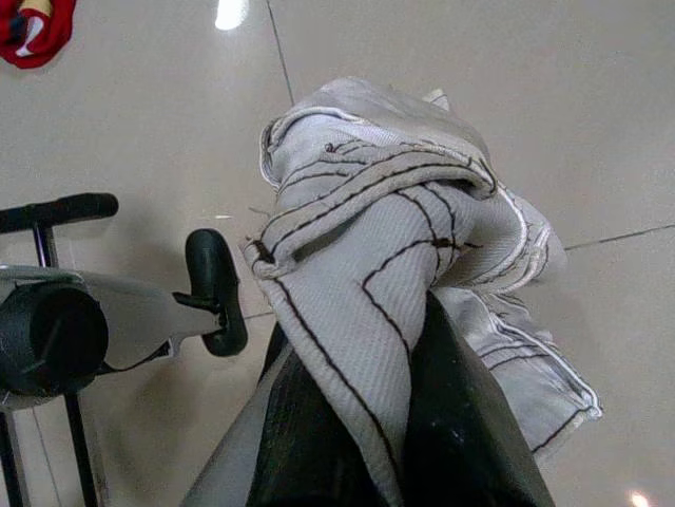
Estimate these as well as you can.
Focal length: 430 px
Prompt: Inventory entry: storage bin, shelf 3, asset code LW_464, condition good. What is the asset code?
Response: LW_464

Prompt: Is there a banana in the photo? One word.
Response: No

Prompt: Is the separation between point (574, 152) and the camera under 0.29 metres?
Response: No.

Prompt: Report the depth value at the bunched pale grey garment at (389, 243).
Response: About 0.065 metres.

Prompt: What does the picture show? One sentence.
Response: It shows a pale fabric item with dark stitching held by a dark gripper over a light tiled floor.

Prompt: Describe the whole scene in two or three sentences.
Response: A dark gripper holds a bunched, pale garment with dark contrast stitching above a shiny tiled floor. To the left is a pale grey object with black bars and black rounded parts. A bit of something red shows in the top left corner.

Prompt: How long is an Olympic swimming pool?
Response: An Olympic swimming pool is 50 metres long.

